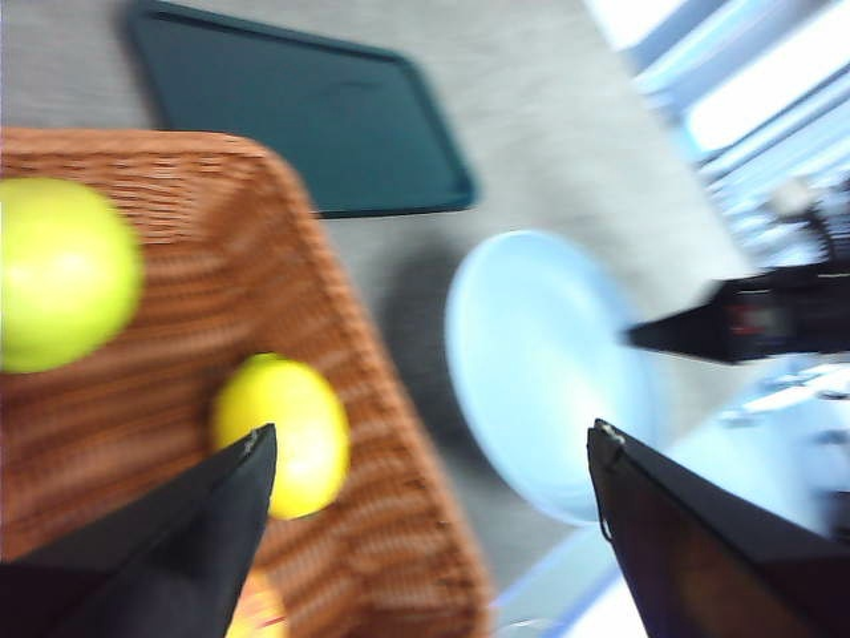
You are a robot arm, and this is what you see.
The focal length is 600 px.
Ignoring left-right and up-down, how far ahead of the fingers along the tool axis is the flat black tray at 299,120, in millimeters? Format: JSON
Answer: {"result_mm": 363}
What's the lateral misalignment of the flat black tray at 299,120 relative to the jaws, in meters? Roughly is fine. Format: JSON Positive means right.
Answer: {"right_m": -0.10}
